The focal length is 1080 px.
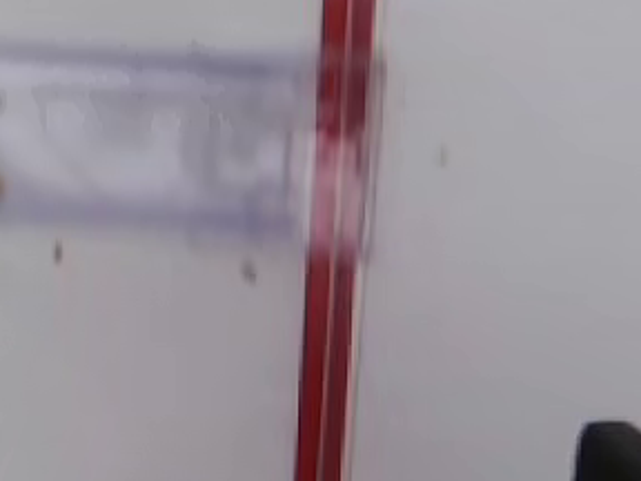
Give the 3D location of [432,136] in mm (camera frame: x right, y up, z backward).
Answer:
(22, 20, -213)

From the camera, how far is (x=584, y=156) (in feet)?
0.710

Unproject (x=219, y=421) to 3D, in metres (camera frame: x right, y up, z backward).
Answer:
(-0.022, -0.039, -0.231)

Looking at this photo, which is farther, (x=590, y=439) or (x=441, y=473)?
(x=441, y=473)

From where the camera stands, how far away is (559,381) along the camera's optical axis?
23.2cm

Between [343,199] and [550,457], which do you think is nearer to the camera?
[343,199]

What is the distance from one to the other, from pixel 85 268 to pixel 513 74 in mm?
93

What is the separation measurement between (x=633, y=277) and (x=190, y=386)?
94 millimetres

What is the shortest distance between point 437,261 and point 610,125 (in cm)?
4.3

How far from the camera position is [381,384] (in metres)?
0.230

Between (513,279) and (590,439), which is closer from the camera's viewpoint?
(590,439)

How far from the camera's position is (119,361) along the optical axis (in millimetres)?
226

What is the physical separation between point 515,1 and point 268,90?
49mm

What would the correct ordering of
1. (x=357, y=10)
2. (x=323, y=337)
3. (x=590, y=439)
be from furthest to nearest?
(x=323, y=337) > (x=357, y=10) > (x=590, y=439)

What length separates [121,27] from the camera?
203 millimetres

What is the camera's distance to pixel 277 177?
214 millimetres

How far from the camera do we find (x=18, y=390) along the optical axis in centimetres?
22.7

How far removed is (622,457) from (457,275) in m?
0.116

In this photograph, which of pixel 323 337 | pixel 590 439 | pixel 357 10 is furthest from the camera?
pixel 323 337

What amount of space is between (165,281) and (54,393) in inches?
1.36

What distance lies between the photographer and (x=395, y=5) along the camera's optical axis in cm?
20.5

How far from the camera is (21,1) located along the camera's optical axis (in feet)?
0.658

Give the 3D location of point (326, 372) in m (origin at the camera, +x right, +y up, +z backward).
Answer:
(0.001, -0.028, -0.229)
